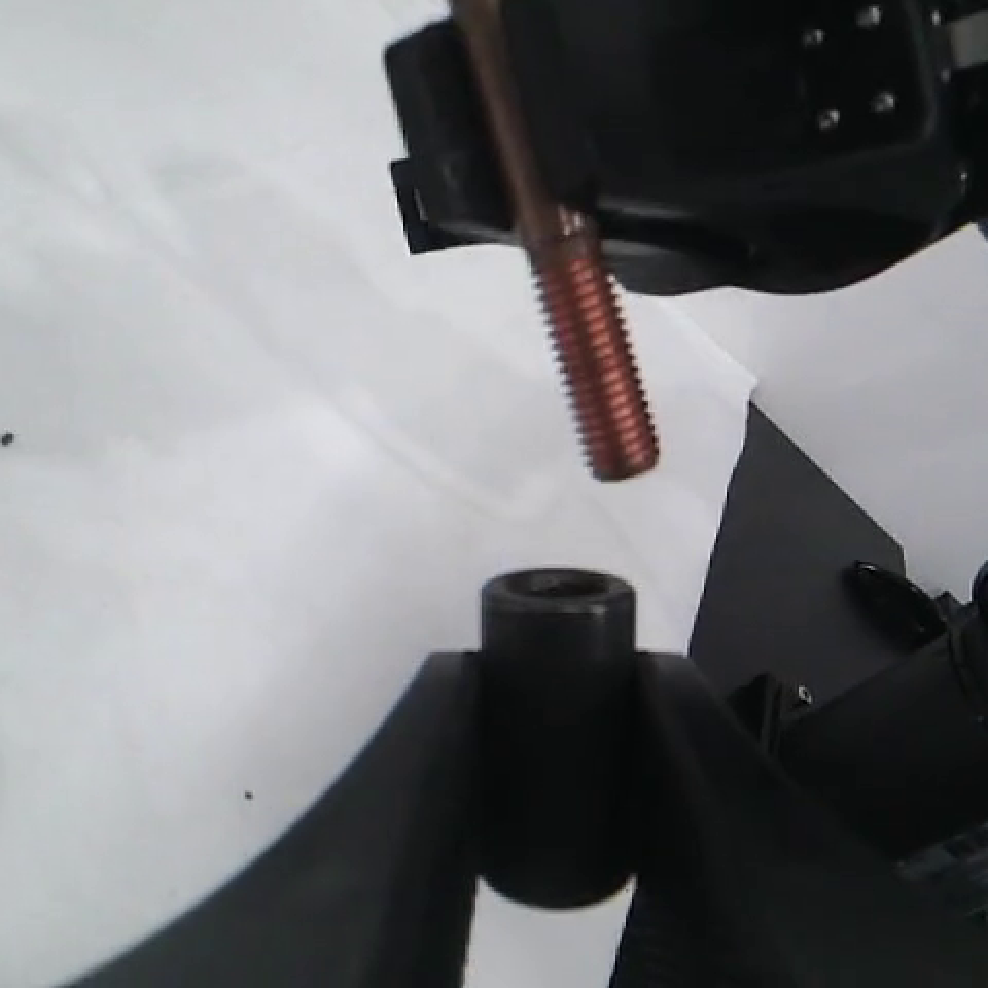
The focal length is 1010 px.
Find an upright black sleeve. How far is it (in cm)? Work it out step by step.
Location: (554, 692)
Edges: (556, 569), (556, 908)
Span in pixels = 908 - 569 = 339 px
Physical span ≈ 3.6 cm
Distance = focal length · physical span / span in pixels = 1010 · 3.6 / 339 = 10.7 cm
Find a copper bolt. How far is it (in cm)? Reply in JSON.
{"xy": [581, 340], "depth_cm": 13.7}
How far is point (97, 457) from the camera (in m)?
0.301
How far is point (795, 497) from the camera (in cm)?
63.6
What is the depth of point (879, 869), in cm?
7.4
